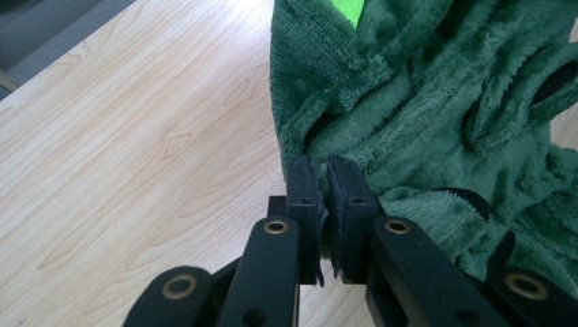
more distant: the point at column 145, row 180 or the point at column 316, row 79 = the point at column 145, row 180
the point at column 421, row 222 distance to camera = 9.6 cm
the point at column 361, row 147 camera distance = 10.3 cm
the point at column 445, row 151 z distance from camera = 11.9 cm
the point at column 563, row 70 distance from viewpoint = 11.7 cm
the point at column 371, row 215 observed depth = 7.5 cm
line length the point at column 371, row 215 to the point at column 361, row 147 = 3.4 cm
